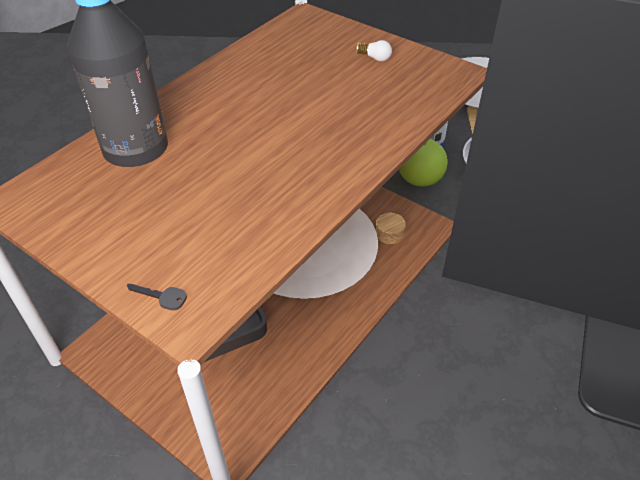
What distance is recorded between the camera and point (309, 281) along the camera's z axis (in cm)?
84.4

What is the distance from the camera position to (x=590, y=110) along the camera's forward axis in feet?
1.805

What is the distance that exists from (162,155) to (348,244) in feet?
1.119

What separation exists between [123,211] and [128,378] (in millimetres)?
265

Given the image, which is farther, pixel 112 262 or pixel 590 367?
pixel 590 367

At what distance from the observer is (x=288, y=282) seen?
2.755 ft

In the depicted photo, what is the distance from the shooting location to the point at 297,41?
78.5cm

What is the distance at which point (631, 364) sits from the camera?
2.497 ft

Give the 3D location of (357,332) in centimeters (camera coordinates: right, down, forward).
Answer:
(4.8, 11.8, 79.7)

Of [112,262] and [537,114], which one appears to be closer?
[112,262]

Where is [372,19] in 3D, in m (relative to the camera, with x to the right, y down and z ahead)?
(0.250, -1.050, 2.974)

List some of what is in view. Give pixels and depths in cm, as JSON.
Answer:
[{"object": "cylinder", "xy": [390, 228], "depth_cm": 88.9}, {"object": "key", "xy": [164, 297], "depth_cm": 50.6}]

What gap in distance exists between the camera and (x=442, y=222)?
930 mm

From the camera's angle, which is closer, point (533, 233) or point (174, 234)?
point (174, 234)

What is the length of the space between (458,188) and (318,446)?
48.2 cm

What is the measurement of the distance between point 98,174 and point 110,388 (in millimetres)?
276

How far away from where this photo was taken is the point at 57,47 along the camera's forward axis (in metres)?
1.291

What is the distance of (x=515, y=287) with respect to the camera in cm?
73.8
